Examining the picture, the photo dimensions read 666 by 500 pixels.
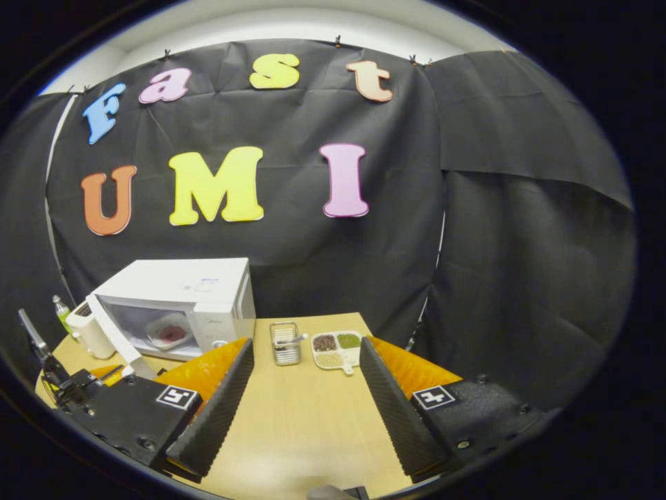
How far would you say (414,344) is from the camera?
105.9cm

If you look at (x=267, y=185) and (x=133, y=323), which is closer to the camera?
(x=133, y=323)

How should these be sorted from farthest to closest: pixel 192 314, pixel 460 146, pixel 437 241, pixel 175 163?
pixel 437 241 → pixel 460 146 → pixel 175 163 → pixel 192 314

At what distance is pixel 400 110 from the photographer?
73.8 cm

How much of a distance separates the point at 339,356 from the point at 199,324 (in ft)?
1.249

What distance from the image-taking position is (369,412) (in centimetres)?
36.6

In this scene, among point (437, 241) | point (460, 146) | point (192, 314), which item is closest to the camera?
point (192, 314)

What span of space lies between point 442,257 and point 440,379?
94.5cm

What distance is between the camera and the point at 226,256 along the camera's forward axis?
2.472ft

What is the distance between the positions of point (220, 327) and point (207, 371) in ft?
1.188

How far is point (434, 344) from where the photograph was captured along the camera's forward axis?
89.9 cm

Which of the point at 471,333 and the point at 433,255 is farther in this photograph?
the point at 433,255

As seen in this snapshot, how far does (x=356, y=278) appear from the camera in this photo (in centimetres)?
89.8

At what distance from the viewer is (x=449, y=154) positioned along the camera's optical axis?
78.6cm

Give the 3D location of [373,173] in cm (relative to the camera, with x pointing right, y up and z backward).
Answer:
(16.3, 32.8, -79.4)

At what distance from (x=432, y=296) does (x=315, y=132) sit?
95.3 cm

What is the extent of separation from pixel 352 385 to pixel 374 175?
78.8 centimetres

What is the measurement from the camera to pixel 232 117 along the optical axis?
62.3 cm

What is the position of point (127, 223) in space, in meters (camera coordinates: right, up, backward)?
(-0.807, 0.133, -0.587)

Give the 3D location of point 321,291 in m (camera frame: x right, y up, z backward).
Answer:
(-0.044, -0.189, -0.878)

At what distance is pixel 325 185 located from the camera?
77.6 centimetres

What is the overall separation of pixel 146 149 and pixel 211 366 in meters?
0.937

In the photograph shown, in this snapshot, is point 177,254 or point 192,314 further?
point 177,254
